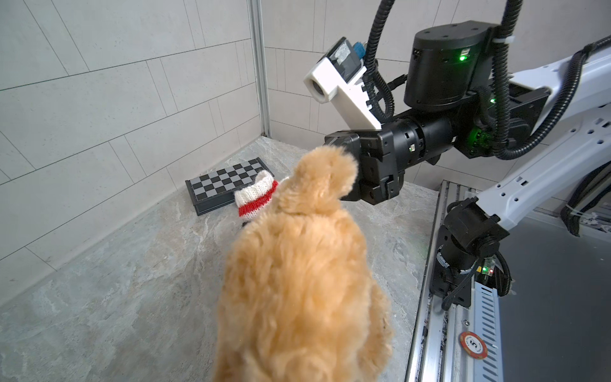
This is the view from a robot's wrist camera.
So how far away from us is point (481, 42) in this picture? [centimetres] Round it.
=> I'd say 18 cm.
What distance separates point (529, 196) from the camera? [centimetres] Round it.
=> Somewhere near 34 cm.
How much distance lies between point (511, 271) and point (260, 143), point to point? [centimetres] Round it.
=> Roughly 86 cm.
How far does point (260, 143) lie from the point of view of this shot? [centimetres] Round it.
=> That's 91 cm.
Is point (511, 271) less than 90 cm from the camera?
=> yes
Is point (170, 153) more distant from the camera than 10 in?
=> yes
